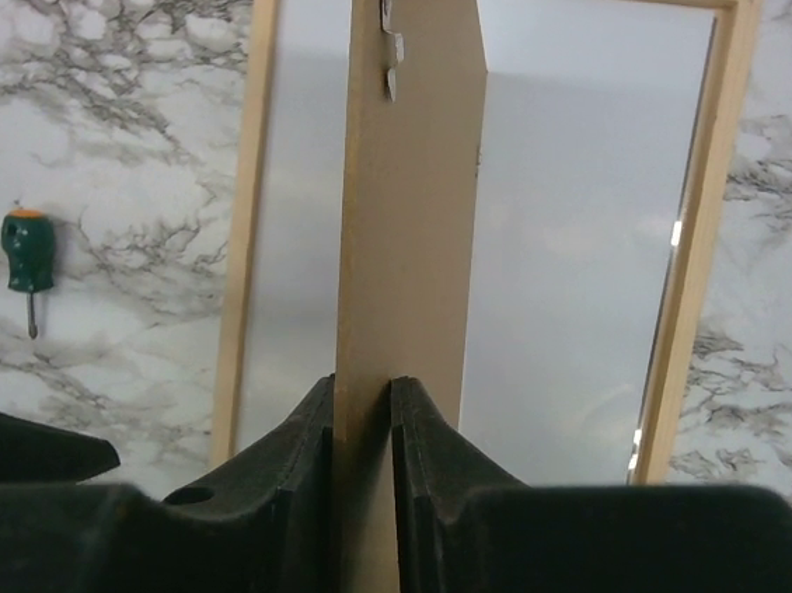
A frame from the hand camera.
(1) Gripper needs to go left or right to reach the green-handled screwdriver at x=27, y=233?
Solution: left
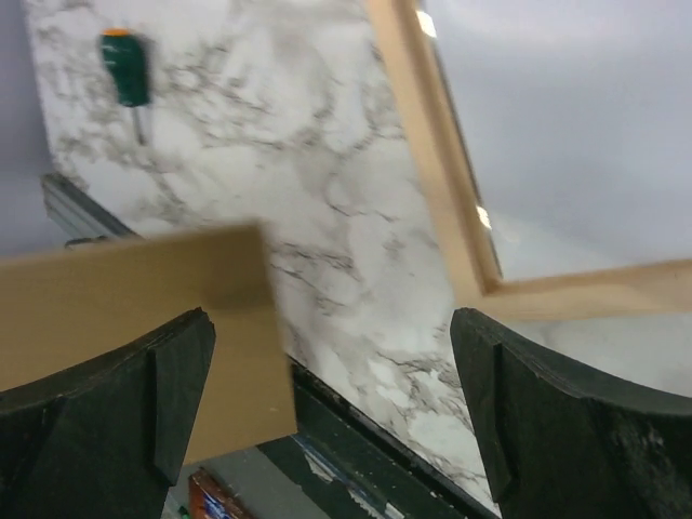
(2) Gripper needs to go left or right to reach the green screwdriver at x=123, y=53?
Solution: left
